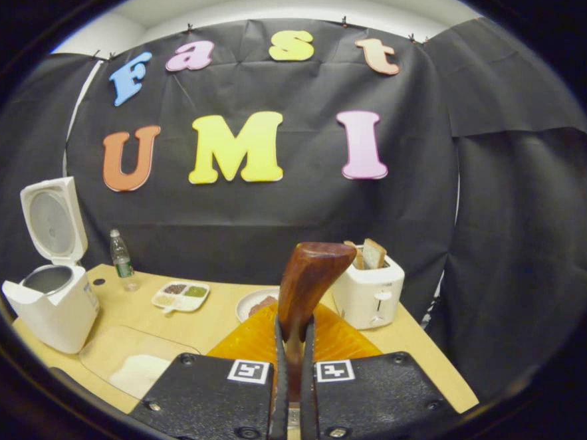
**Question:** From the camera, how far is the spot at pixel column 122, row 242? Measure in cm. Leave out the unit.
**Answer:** 50.4

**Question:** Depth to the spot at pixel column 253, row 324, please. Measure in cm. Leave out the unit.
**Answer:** 10.9

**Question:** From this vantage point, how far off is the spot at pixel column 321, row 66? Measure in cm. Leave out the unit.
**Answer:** 67.3

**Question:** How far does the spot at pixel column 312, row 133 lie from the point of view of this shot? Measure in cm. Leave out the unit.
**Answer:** 72.1

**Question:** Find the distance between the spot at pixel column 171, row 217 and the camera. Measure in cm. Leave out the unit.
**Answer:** 72.7

